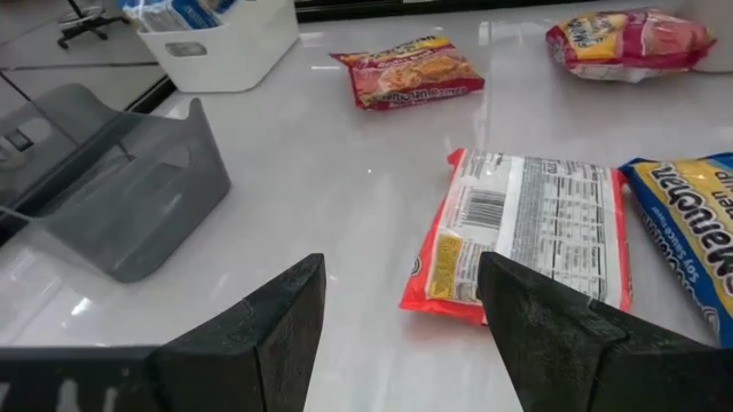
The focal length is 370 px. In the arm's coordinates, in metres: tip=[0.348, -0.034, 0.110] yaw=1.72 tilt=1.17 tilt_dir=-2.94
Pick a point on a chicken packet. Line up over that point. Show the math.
Chicken packet: pixel (530, 207)
Going straight down, the gripper lands at: (417, 410)
Offset right in the picture ≈ 0.080 m
Offset up in the picture ≈ 0.099 m
Picture right, in the arm's axes = (cos(yaw), sin(yaw)) = (cos(1.72), sin(1.72)) = (-0.149, 0.989)
Picture up, in the arm's axes = (-sin(yaw), cos(yaw)) = (-0.989, -0.149)
Move = offset right * picture right + offset up * picture up = 0.080 * (-0.149, 0.989) + 0.099 * (-0.989, -0.149) = (-0.110, 0.064) m
Goal = tip + move = (0.348, -0.034) + (-0.110, 0.064) = (0.238, 0.030) m
Distance to move = sqrt((-0.110)^2 + 0.064^2) = 0.127 m
Lined up before moving (within 0.02 m)? 0.127 >= 0.02, so no
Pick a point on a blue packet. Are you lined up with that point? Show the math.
Blue packet: pixel (680, 188)
Going straight down, the gripper lands at: (417, 410)
Offset right in the picture ≈ 0.164 m
Offset up in the picture ≈ 0.099 m
Picture right, in the arm's axes = (cos(yaw), sin(yaw)) = (cos(1.72), sin(1.72)) = (-0.149, 0.989)
Picture up, in the arm's axes = (-sin(yaw), cos(yaw)) = (-0.989, -0.149)
Move = offset right * picture right + offset up * picture up = 0.164 * (-0.149, 0.989) + 0.099 * (-0.989, -0.149) = (-0.122, 0.147) m
Goal = tip + move = (0.348, -0.034) + (-0.122, 0.147) = (0.226, 0.113) m
Distance to move = sqrt((-0.122)^2 + 0.147^2) = 0.191 m
Lined up (within 0.02 m)? 0.191 >= 0.02, so no
